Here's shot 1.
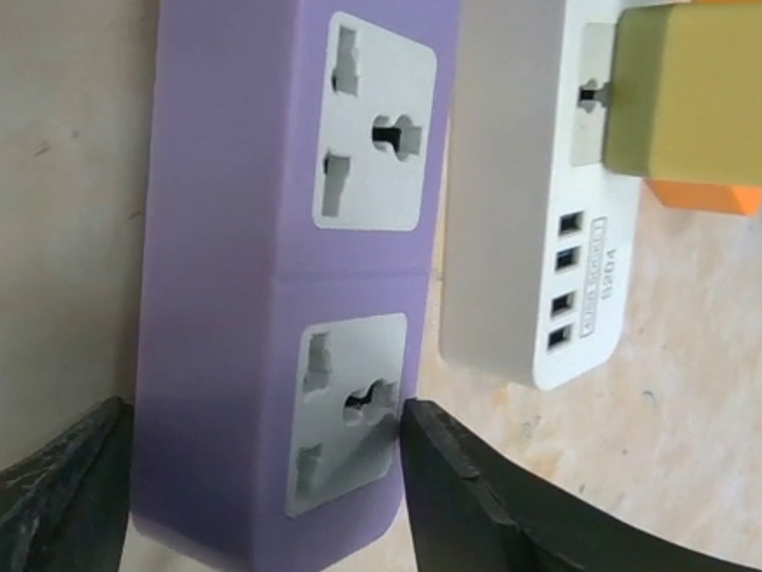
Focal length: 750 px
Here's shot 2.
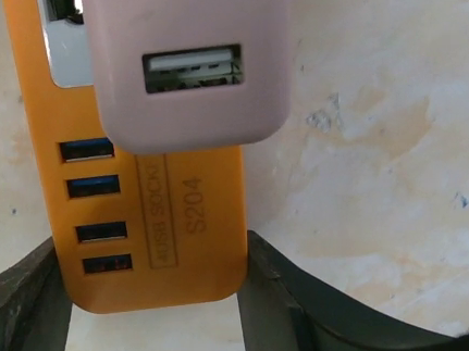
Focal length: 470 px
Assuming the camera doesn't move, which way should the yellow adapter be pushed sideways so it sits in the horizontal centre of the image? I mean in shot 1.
Left.
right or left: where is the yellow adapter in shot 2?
Left.
